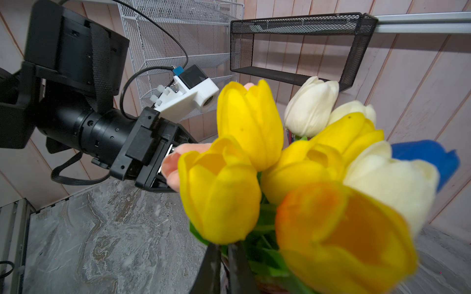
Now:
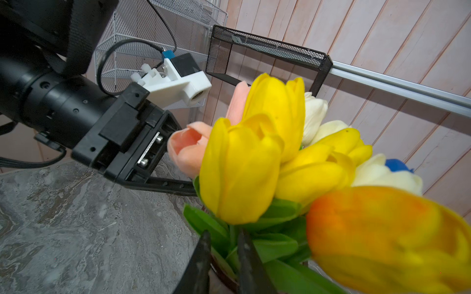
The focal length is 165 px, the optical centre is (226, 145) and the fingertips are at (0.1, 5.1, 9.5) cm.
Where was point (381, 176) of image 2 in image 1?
[377, 168]
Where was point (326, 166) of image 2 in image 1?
[304, 165]
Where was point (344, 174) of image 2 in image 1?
[325, 171]
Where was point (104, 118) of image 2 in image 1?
[128, 141]
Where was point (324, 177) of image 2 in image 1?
[304, 177]
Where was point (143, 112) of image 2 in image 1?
[159, 129]
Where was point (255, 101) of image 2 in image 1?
[224, 117]
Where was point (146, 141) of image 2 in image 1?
[162, 153]
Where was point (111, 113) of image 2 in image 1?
[132, 136]
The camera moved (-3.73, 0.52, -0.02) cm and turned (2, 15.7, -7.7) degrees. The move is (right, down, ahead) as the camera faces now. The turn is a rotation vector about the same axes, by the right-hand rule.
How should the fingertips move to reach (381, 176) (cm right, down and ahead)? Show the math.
In image 1: (377, 168)
Lens distortion: small
Without the rotation = (377, 168) rotated by (-2, -15.7, 7.7) degrees = (306, 183)
Parallax in x = 306 - 381 = -75 px
Pixels from centre = 306 - 226 = 80 px
Depth = (focal length × move right - pixels from centre × move ahead) / parallax = (165 × (-3.73) - 80 × (-0.02)) / (-75) = (-615.45 - (-1.6)) / (-75) = -613.85 / (-75) = 8.2 cm
Right of the camera ≈ 7.8 cm
Down from the camera ≈ 1.4 cm
From the fingertips = (right, down, depth) - fingertips = (7.8, 1.4, 8.2) - (0.1, 5.1, 9.5) = (7.7, -3.7, -1.3) cm
Between the fingers? no
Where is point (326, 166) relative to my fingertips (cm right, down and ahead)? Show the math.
In image 1: (304, 165)
Lens distortion: small
Without the rotation = (304, 165) rotated by (-2, -15.7, 7.7) degrees = (251, 176)
Parallax in x = 251 - 326 = -75 px
Pixels from centre = 251 - 226 = 25 px
Depth = (focal length × move right - pixels from centre × move ahead) / parallax = (165 × (-3.73) - 25 × (-0.02)) / (-75) = (-615.45 - (-0.5)) / (-75) = -614.95 / (-75) = 8.2 cm
Right of the camera = (x - centre x) × depth / focal length = (326 - 226) × 8.2 / 165 = 5.0 cm
Down from the camera = (y - centre y) × depth / focal length = (166 - 145) × 8.2 / 165 = 1.0 cm
From the fingertips = (right, down, depth) - fingertips = (5.0, 1.0, 8.2) - (0.1, 5.1, 9.5) = (4.9, -4.1, -1.3) cm
Between the fingers? no
